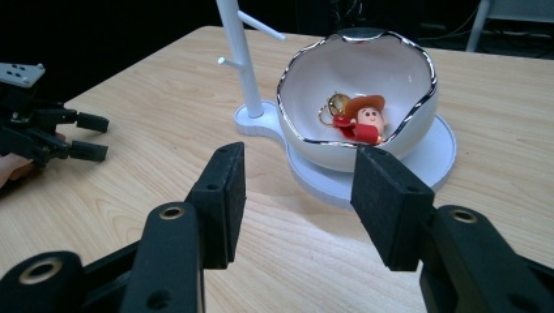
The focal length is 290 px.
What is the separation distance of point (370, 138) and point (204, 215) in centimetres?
16.4

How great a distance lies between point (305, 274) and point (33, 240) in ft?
0.965

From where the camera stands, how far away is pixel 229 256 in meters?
0.081

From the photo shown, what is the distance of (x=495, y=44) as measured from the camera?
1541 millimetres

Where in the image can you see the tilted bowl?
(327,140)

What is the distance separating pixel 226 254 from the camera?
0.258 ft

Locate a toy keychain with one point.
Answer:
(361, 120)

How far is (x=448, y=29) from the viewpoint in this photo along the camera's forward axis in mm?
1718

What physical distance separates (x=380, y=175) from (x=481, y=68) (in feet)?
1.312

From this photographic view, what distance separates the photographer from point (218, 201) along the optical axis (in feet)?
0.241

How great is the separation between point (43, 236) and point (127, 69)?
0.409 m

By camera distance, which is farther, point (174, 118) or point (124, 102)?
point (124, 102)

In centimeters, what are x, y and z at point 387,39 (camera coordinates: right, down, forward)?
(9.6, -10.1, 24.4)

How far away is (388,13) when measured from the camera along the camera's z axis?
1.587 metres

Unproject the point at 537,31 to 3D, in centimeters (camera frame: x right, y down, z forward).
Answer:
(139.9, -66.8, 151.6)

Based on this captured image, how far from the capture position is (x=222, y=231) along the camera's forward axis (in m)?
0.076

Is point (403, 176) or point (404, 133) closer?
point (403, 176)

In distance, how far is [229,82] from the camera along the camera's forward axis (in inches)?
18.73

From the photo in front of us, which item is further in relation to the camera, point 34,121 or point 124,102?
point 124,102
